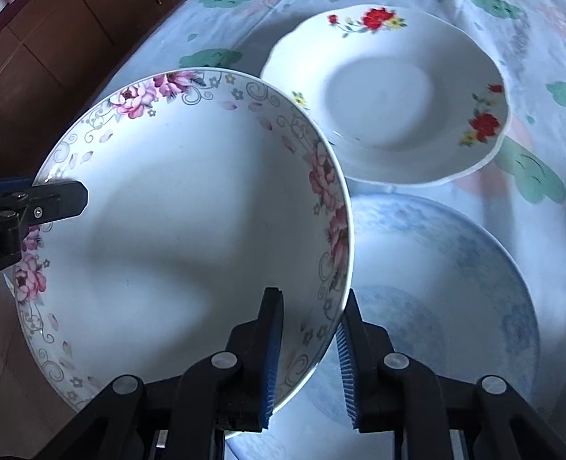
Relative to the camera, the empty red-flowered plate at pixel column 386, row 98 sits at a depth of 22 centimeters.
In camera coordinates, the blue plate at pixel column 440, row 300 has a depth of 16 centimeters.
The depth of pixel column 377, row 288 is 17 centimeters.
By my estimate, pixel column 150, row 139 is 16 centimeters from the camera.
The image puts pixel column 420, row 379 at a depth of 7 centimeters.
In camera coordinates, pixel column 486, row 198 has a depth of 18 centimeters.
